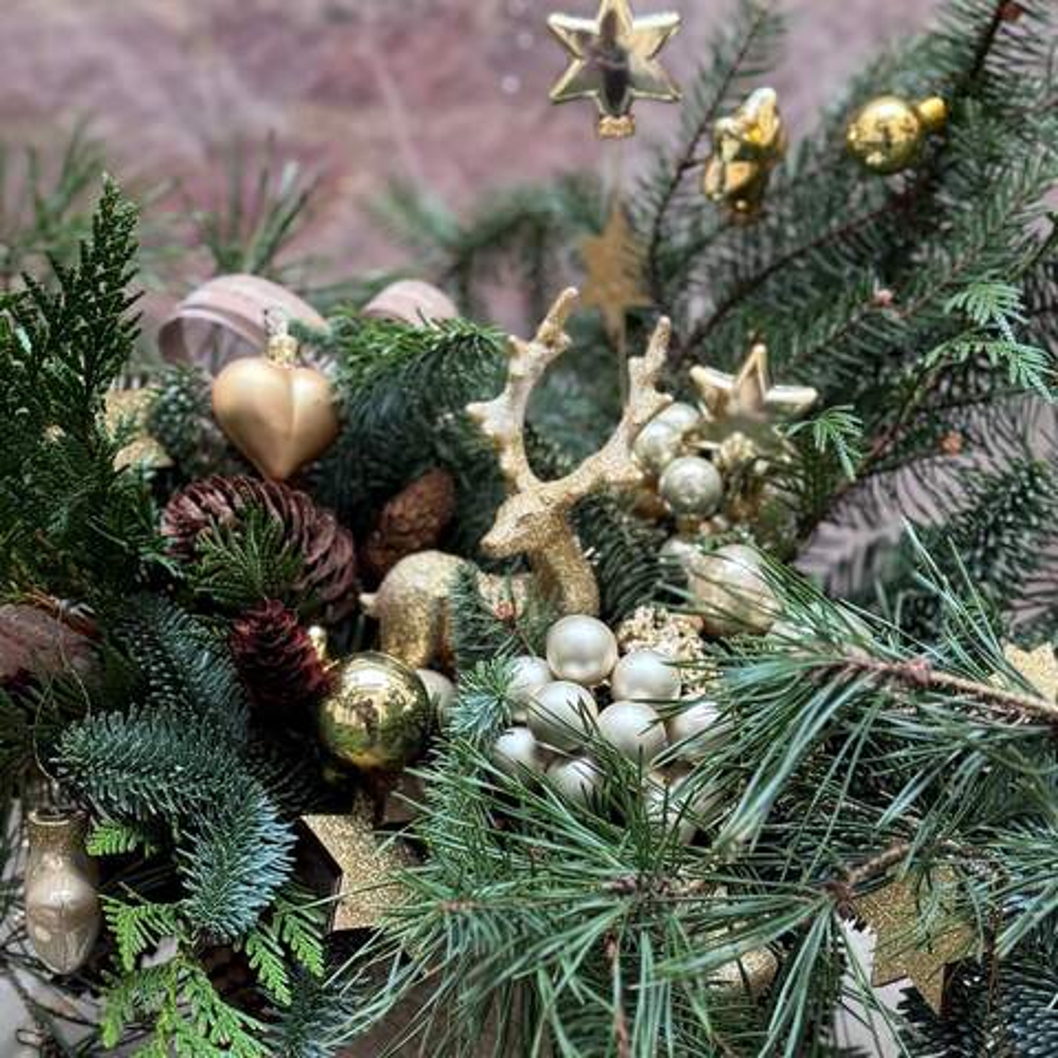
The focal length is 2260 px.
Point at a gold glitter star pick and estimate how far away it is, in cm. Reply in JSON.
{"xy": [911, 942], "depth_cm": 59.3}
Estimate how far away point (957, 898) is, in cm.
59.1
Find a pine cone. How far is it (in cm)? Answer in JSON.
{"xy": [285, 510], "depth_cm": 68.5}
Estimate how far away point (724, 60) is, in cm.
84.9
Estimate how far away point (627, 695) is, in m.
0.64
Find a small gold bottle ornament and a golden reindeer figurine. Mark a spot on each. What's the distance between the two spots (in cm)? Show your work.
Small gold bottle ornament: pixel (60, 891), depth ≈ 64.5 cm
Golden reindeer figurine: pixel (525, 501), depth ≈ 67.2 cm
Gap across the image ≈ 17.4 cm
Depth gap = 67.2 - 64.5 = 2.7 cm
Total distance = √(gap across the image² + depth gap²) = √(17.4² + 2.7²) = 17.6 cm
